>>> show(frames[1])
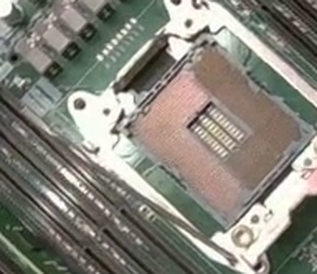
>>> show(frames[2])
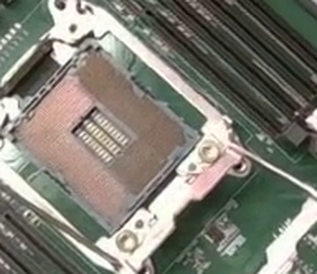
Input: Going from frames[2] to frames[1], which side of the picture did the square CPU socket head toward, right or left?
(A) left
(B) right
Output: B
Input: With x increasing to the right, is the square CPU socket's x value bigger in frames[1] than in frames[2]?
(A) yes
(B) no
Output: A
